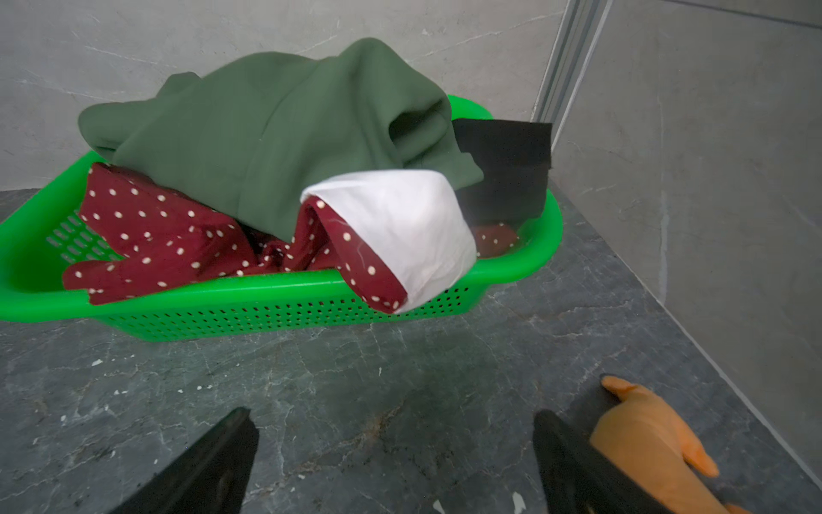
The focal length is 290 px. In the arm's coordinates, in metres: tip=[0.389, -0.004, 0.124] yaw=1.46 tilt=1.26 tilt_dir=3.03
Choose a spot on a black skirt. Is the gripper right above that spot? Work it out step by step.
Black skirt: at (506, 163)
Spot straight below the gripper: (397, 491)
Error right in the image ≈ 0.078 m
Error up in the image ≈ 0.160 m
Image right, in the arm's axes = (cos(yaw), sin(yaw)) = (cos(1.46), sin(1.46)) = (0.111, 0.994)
Image up, in the arm's axes = (-sin(yaw), cos(yaw)) = (-0.994, 0.111)
Move = error right × image right + error up × image up = 0.078 × (0.111, 0.994) + 0.160 × (-0.994, 0.111) = (-0.150, 0.095) m
Target = tip + move = (0.389, -0.004) + (-0.150, 0.095) = (0.239, 0.091) m
Length of the move = √((-0.150)² + 0.095²) = 0.178 m
Lined up (within 0.02 m)? 0.178 ≥ 0.02, so no
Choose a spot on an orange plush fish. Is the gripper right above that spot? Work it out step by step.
Orange plush fish: at (645, 440)
Spot straight below the gripper: (397, 491)
Error right in the image ≈ 0.136 m
Error up in the image ≈ 0.016 m
Image right, in the arm's axes = (cos(yaw), sin(yaw)) = (cos(1.46), sin(1.46)) = (0.111, 0.994)
Image up, in the arm's axes = (-sin(yaw), cos(yaw)) = (-0.994, 0.111)
Move = error right × image right + error up × image up = 0.136 × (0.111, 0.994) + 0.016 × (-0.994, 0.111) = (-0.001, 0.137) m
Target = tip + move = (0.389, -0.004) + (-0.001, 0.137) = (0.388, 0.133) m
Length of the move = √((-0.001)² + 0.137²) = 0.137 m
Lined up (within 0.02 m)? 0.137 ≥ 0.02, so no
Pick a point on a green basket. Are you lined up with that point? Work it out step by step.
Green basket: at (223, 294)
Spot straight below the gripper: (397, 491)
Error right in the image ≈ -0.094 m
Error up in the image ≈ 0.064 m
Image right, in the arm's axes = (cos(yaw), sin(yaw)) = (cos(1.46), sin(1.46)) = (0.111, 0.994)
Image up, in the arm's axes = (-sin(yaw), cos(yaw)) = (-0.994, 0.111)
Move = error right × image right + error up × image up = -0.094 × (0.111, 0.994) + 0.064 × (-0.994, 0.111) = (-0.074, -0.086) m
Target = tip + move = (0.389, -0.004) + (-0.074, -0.086) = (0.315, -0.090) m
Length of the move = √((-0.074)² + (-0.086)²) = 0.113 m
Lined up (within 0.02 m)? 0.113 ≥ 0.02, so no
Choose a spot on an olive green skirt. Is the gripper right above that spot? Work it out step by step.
Olive green skirt: at (275, 129)
Spot straight below the gripper: (397, 491)
Error right in the image ≈ -0.067 m
Error up in the image ≈ 0.124 m
Image right, in the arm's axes = (cos(yaw), sin(yaw)) = (cos(1.46), sin(1.46)) = (0.111, 0.994)
Image up, in the arm's axes = (-sin(yaw), cos(yaw)) = (-0.994, 0.111)
Move = error right × image right + error up × image up = -0.067 × (0.111, 0.994) + 0.124 × (-0.994, 0.111) = (-0.131, -0.053) m
Target = tip + move = (0.389, -0.004) + (-0.131, -0.053) = (0.258, -0.057) m
Length of the move = √((-0.131)² + (-0.053)²) = 0.141 m
Lined up (within 0.02 m)? 0.141 ≥ 0.02, so no
